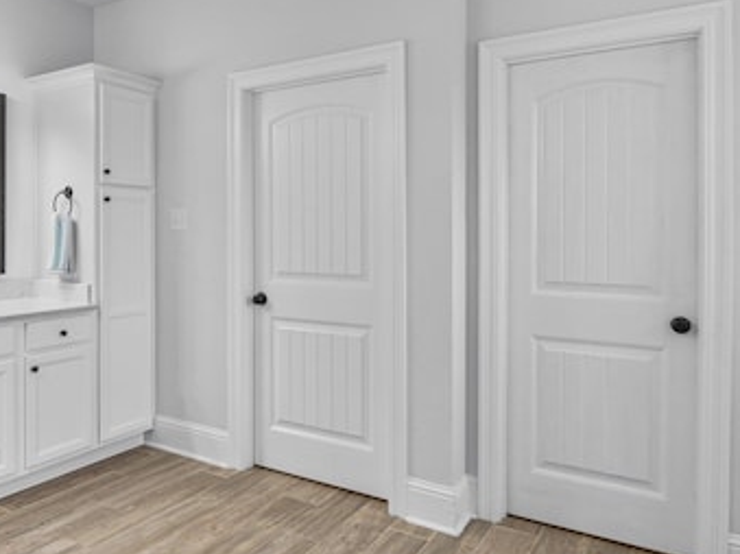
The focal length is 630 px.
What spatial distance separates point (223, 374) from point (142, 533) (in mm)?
961

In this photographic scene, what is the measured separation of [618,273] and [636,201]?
0.29 metres

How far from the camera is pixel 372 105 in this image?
294cm

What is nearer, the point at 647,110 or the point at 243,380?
the point at 647,110

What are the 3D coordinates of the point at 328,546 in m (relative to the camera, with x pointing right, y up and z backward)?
(-0.19, -1.06, -2.60)

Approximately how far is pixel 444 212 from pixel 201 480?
176cm

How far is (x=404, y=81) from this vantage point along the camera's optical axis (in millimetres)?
2769

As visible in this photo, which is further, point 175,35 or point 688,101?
point 175,35

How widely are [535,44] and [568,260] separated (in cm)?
91

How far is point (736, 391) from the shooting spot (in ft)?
8.40

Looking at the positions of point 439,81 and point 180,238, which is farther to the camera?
point 180,238

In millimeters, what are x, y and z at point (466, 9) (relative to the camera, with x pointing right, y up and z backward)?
(406, 1183, -2807)

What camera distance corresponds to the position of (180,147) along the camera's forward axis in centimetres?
335

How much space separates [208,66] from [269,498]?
2218 millimetres

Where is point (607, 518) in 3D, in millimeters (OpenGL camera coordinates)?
(908, -946, -2832)

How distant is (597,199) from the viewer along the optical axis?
9.00 feet

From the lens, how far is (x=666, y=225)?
8.72ft

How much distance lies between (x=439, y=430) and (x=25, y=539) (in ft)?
5.77

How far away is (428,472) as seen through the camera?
286cm

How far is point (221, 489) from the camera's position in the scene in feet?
9.96

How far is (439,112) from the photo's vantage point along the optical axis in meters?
2.73
